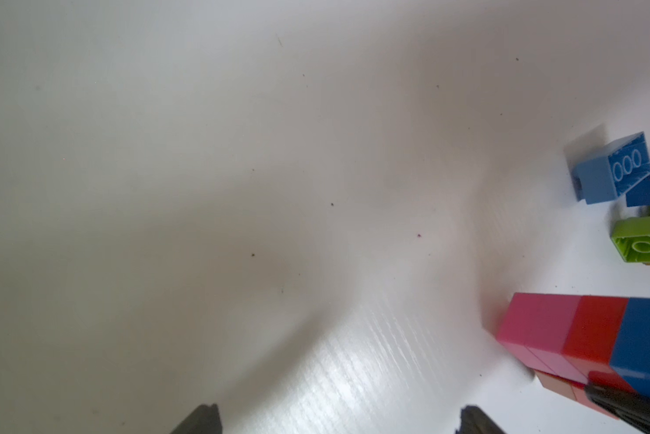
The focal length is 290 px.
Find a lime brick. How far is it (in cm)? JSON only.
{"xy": [645, 238], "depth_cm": 23.2}
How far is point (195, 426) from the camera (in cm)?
8.1
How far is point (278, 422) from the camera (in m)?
0.129
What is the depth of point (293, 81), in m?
0.136
